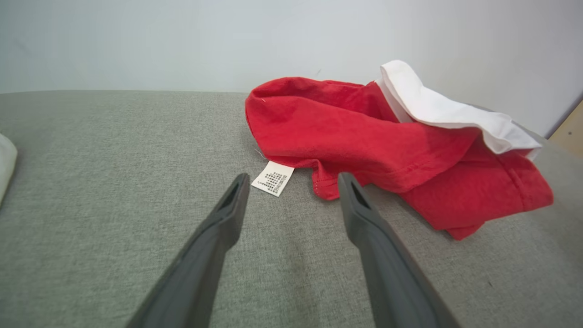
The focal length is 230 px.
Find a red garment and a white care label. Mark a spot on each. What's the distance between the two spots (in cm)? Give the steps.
Red garment: at (326, 128), depth ≈ 18.6 cm
White care label: at (272, 180), depth ≈ 18.7 cm
Gap across the image ≈ 6.3 cm
Depth gap = 18.7 − 18.6 = 0.1 cm
Total distance = √(gap across the image² + depth gap²) = √(6.3² + 0.1²) = 6.3 cm
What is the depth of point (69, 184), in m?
0.158
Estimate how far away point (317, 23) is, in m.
0.473
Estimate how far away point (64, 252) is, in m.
0.123
